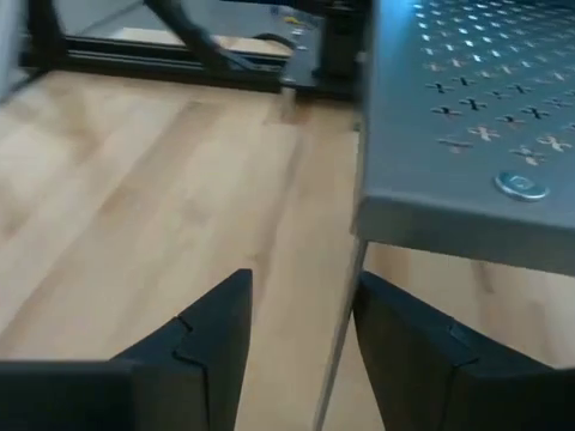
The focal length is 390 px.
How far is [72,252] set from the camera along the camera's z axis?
0.849 feet

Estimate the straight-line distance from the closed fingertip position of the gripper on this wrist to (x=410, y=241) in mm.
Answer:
40

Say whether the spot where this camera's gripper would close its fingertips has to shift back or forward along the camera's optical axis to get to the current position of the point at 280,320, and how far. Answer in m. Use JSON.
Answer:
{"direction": "forward", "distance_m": 0.120}

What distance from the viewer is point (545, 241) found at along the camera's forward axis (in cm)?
7.2

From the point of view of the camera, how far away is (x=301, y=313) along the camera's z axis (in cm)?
23.4

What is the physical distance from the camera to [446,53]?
0.12 meters

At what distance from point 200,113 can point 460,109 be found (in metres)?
0.36

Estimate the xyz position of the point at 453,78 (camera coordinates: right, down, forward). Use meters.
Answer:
(0.046, -0.038, 0.110)

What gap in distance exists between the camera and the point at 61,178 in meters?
0.32

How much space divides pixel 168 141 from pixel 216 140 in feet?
0.15

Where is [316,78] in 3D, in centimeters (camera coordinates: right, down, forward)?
(3.3, -15.5, 44.1)

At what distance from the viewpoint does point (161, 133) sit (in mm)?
381

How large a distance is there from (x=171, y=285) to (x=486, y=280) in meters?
0.21

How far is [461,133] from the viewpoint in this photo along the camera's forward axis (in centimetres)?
8.8

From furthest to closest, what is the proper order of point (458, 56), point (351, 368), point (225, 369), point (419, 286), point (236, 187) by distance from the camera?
point (236, 187) → point (419, 286) → point (351, 368) → point (458, 56) → point (225, 369)

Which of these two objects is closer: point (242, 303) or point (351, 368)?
point (242, 303)

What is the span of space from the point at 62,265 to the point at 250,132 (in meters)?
0.21

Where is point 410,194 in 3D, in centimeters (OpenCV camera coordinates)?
(2.3, -0.4, 7.2)

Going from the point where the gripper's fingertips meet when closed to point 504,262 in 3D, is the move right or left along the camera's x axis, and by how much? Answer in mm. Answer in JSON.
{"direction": "right", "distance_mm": 36}

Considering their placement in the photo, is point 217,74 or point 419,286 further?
point 217,74

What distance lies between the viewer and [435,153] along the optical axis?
0.08 meters

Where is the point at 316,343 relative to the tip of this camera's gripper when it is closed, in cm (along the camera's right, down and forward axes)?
(1.0, 5.3, 11.0)

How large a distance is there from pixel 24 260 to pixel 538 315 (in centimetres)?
33.3

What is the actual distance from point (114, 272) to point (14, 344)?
0.07 meters

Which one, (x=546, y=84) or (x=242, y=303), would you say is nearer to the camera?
(x=242, y=303)

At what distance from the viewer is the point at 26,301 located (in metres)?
0.23

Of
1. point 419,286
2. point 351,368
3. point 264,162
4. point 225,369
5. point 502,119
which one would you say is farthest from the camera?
point 264,162
